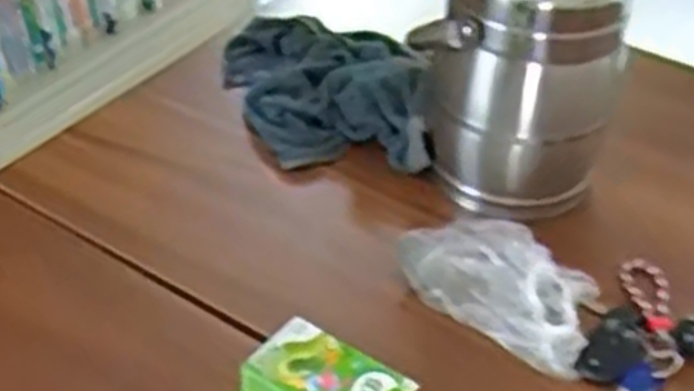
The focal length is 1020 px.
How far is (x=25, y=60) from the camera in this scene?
208.3cm

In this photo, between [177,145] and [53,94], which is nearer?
[177,145]

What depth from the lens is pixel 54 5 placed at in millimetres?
2140

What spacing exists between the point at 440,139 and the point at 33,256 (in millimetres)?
367

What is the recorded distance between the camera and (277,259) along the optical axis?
0.893 metres

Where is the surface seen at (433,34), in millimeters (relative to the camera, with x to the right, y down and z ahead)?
(71, -132, 848)

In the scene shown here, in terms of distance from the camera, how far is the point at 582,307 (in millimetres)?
802

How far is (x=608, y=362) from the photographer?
30.18 inches

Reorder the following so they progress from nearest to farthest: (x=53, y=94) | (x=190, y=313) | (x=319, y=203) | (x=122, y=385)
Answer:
(x=122, y=385), (x=190, y=313), (x=319, y=203), (x=53, y=94)

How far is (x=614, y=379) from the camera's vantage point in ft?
2.489

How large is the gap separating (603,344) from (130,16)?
180.1cm

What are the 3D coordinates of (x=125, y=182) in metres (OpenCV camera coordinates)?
(-0.204, -0.012, 0.937)

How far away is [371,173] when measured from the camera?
37.19 inches

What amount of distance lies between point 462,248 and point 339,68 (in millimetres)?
259

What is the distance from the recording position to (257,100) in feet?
3.276

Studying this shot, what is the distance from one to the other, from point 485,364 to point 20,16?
5.168ft

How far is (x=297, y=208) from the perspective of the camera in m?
0.926

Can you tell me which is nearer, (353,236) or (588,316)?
(588,316)

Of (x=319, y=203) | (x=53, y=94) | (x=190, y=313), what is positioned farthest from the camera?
(x=53, y=94)

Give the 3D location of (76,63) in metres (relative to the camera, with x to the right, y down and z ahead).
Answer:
(-0.591, -0.287, 2.225)

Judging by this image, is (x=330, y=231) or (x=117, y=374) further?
(x=330, y=231)

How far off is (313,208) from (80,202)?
20.9 cm

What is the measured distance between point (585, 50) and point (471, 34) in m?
0.089
